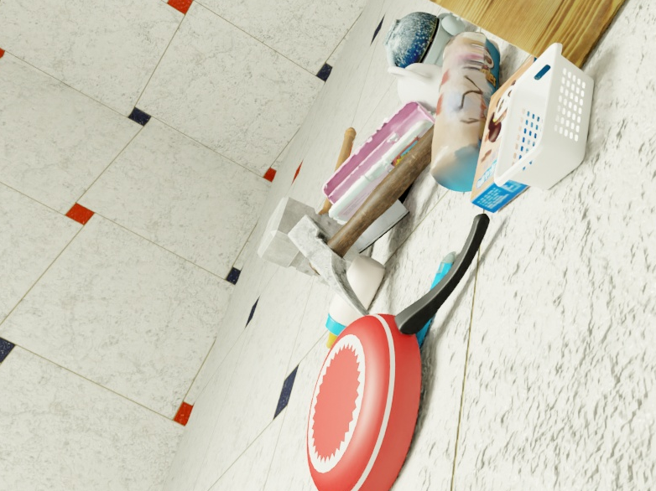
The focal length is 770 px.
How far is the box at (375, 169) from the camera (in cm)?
111.2
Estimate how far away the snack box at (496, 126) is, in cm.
80.0
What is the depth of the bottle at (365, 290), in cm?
110.6
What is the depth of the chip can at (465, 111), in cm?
93.0
